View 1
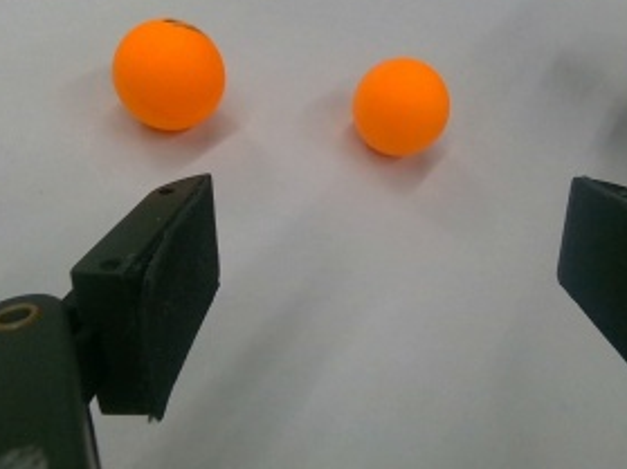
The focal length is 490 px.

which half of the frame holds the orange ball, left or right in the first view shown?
left

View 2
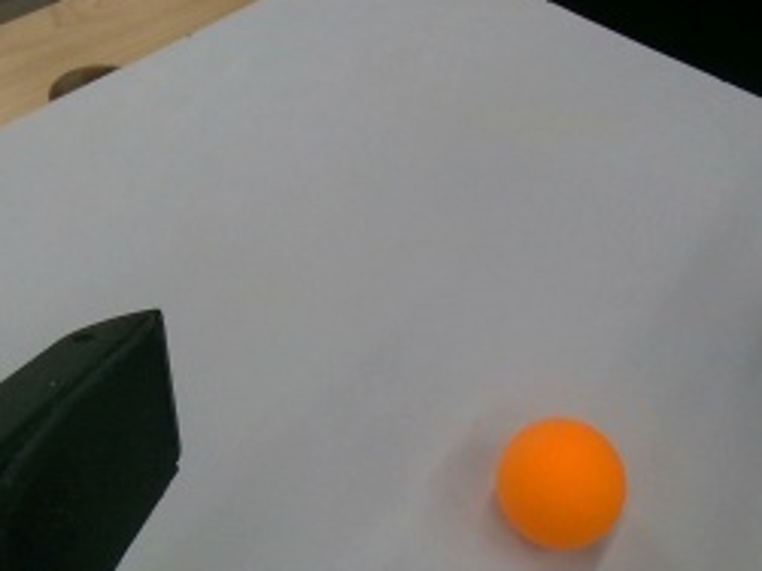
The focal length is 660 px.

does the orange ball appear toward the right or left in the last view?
right

